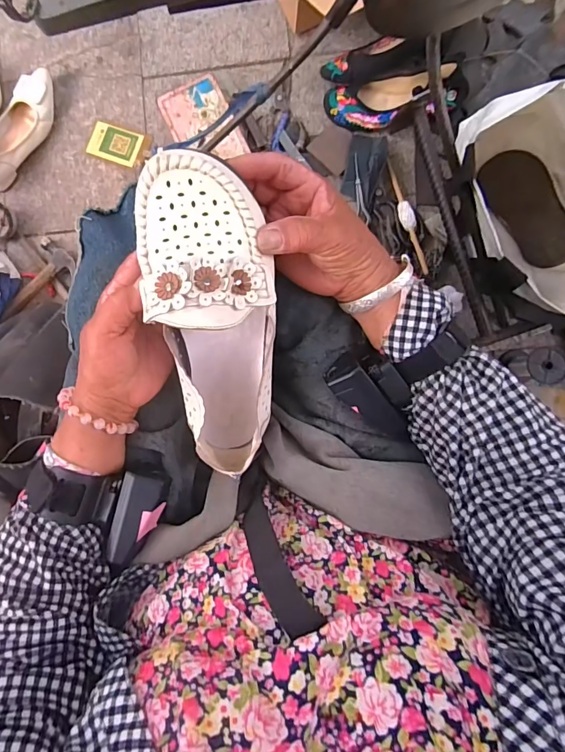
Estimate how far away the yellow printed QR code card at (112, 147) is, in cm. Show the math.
Edges: (90, 136), (141, 153)
Physical size parallel to the image plane ≈ 10.2 cm
Apparent size = √((141 − 90)² + (153 − 136)²) = 54 px
Focal length ≈ 420 px
Depth = focal length × physical size ÷ apparent size = 420 × 10.2 ÷ 54 = 79.3 cm
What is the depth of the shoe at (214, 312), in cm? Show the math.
Edges: (191, 148), (224, 475)
Physical size parallel to the image plane ≈ 22.6 cm
Apparent size = √((224 − 191)² + (475 − 148)²) = 329 px
Depth = focal length × physical size ÷ apparent size = 420 × 22.6 ÷ 329 = 28.9 cm
